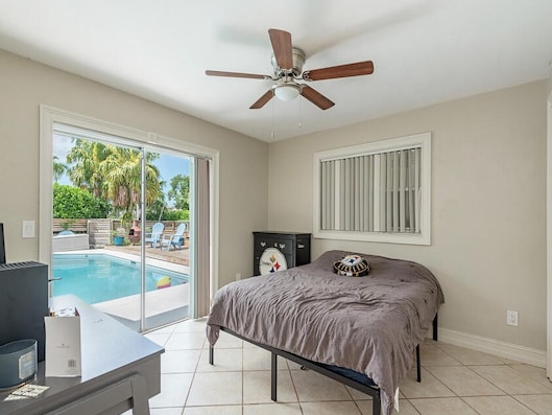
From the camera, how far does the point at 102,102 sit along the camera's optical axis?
2.53m

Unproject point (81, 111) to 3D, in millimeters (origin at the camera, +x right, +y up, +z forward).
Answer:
(-1674, 822, 2386)

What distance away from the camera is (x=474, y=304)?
9.13 ft

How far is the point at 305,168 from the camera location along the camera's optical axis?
13.2ft

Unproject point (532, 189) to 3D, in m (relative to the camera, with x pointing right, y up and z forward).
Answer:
(2.20, 0.15, 2.56)

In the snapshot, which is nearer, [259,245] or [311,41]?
[311,41]

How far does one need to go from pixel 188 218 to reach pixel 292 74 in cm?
224

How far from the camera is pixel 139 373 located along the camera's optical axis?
0.98 meters

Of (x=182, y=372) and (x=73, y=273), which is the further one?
(x=73, y=273)

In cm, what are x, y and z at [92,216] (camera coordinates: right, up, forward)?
(-196, -10, 291)

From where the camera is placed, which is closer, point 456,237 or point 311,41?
point 311,41

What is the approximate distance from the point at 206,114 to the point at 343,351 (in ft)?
9.12

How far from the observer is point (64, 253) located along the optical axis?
2669 millimetres

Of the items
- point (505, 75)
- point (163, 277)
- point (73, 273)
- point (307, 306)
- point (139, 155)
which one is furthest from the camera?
point (163, 277)

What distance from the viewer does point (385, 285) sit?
8.01ft

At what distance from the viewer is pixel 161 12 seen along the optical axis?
5.48 feet

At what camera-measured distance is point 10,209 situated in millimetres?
1978

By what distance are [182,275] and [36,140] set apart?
2871 millimetres

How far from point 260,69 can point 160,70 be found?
0.81m

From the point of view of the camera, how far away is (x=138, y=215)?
2987mm

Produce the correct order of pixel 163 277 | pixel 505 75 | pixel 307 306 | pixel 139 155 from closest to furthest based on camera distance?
pixel 307 306 < pixel 505 75 < pixel 139 155 < pixel 163 277

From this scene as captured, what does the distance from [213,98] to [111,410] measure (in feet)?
8.56

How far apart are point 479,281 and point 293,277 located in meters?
1.76
